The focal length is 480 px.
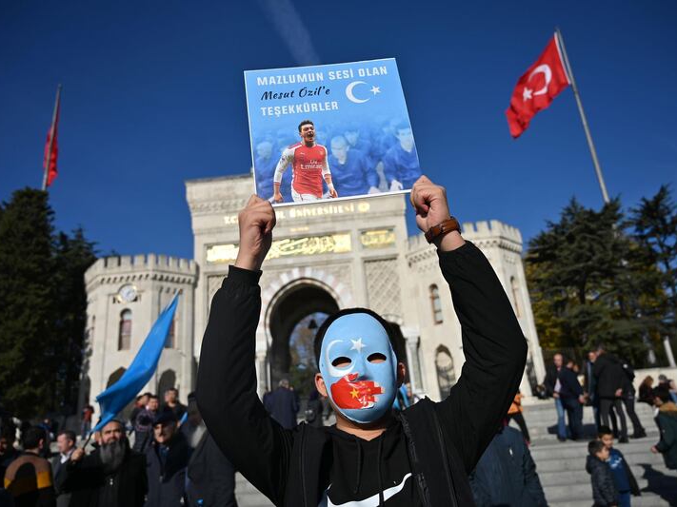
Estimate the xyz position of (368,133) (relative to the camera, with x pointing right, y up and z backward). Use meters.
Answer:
(0.15, 0.60, -2.39)

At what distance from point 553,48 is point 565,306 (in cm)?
1205

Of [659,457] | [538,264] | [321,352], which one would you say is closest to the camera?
[321,352]

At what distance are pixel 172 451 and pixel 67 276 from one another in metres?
26.8

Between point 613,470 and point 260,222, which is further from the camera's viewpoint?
point 613,470

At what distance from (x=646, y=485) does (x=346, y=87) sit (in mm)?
8266

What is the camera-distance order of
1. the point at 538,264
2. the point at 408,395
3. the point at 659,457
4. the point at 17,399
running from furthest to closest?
the point at 538,264, the point at 17,399, the point at 408,395, the point at 659,457

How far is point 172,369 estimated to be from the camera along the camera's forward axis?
20116 millimetres

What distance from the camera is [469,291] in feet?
5.16

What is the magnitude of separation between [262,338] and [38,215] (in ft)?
43.3

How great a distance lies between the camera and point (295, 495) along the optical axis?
1.41 meters

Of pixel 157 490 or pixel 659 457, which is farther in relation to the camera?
pixel 659 457

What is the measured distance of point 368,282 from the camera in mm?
22105

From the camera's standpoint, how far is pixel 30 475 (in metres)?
3.88

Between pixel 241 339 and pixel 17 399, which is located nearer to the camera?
pixel 241 339

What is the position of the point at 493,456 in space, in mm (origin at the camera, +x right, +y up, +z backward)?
(1321, -1726, -4047)

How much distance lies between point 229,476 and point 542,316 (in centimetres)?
3145

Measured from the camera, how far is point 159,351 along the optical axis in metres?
7.31

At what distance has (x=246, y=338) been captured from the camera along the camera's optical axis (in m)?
1.45

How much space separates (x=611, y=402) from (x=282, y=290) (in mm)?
14884

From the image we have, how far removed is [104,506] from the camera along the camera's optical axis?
4222 millimetres

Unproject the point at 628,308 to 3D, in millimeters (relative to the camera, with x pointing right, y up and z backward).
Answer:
(13483, -2560, -22053)

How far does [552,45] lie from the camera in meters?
20.3
